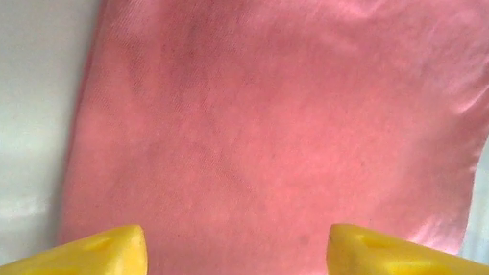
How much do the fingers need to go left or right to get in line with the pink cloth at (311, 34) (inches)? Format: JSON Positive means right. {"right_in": 1.4}
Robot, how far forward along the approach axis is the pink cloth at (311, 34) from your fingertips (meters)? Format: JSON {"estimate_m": 0.103}
